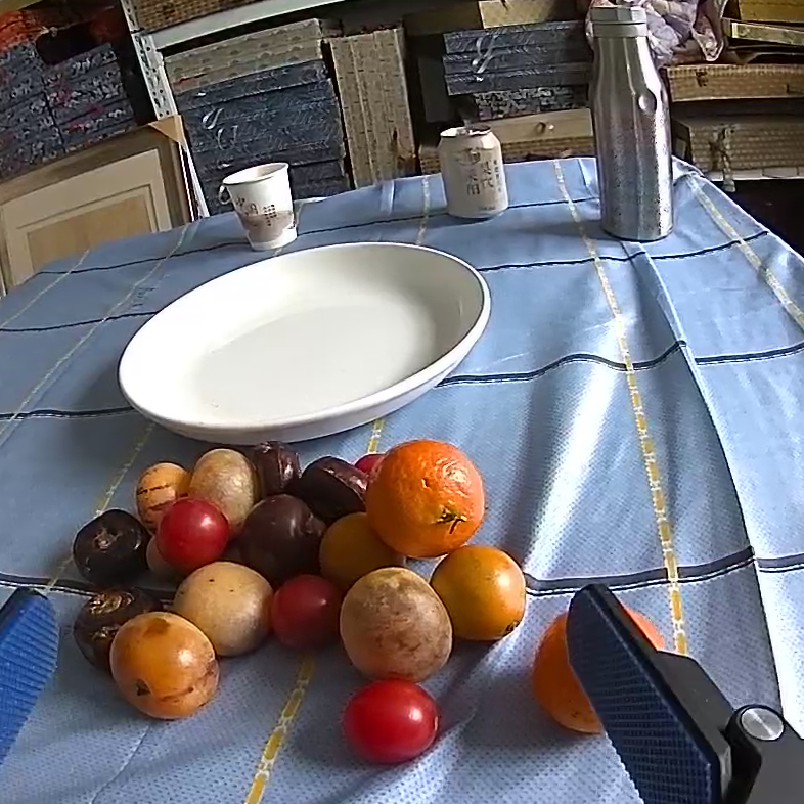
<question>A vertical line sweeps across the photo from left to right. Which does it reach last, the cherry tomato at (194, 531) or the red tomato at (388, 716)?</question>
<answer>the red tomato</answer>
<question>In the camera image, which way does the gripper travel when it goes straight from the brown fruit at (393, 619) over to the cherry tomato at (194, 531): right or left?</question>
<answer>left</answer>
